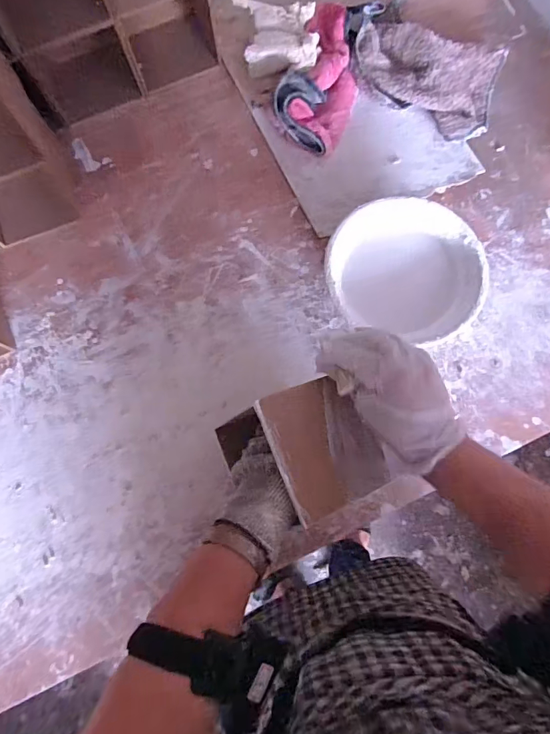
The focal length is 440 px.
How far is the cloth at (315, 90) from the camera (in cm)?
54.8
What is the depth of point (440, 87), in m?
0.539
